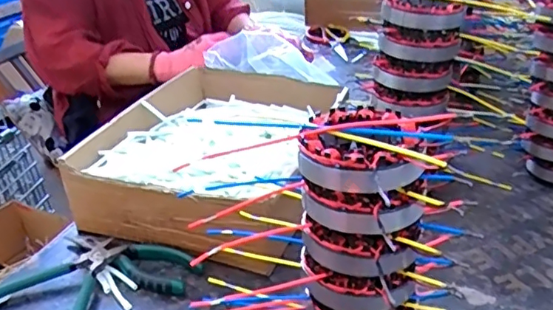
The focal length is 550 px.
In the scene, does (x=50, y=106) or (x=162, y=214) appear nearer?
(x=162, y=214)

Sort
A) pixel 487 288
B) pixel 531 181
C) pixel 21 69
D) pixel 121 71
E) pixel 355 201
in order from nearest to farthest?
pixel 355 201 → pixel 487 288 → pixel 531 181 → pixel 121 71 → pixel 21 69

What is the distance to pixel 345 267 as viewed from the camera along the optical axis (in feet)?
1.263

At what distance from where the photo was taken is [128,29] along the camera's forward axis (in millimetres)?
1068

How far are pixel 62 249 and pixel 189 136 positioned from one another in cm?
19.4

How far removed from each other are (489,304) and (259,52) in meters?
0.465

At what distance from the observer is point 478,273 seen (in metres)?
0.539

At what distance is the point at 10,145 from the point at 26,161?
6.1 cm

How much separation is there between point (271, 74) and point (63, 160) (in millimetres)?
325

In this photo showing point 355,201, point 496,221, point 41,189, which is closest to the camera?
point 355,201

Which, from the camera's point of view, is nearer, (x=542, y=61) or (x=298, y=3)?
(x=542, y=61)

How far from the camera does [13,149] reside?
1.264m

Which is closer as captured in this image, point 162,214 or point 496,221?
point 162,214

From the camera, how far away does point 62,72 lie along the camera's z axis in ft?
3.363

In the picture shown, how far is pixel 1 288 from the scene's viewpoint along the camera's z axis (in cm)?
51.7

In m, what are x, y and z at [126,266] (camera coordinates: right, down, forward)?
(-0.147, 0.109, 0.531)

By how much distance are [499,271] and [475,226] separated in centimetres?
6.7

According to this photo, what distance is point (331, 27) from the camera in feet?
4.024

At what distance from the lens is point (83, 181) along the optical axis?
0.567m

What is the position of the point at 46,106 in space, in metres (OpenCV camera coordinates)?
(-0.466, -0.098, 1.107)

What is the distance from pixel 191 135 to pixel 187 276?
191 mm

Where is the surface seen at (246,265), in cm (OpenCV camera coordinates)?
(-3.0, 11.0, 54.4)

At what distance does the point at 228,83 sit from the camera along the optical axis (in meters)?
0.796
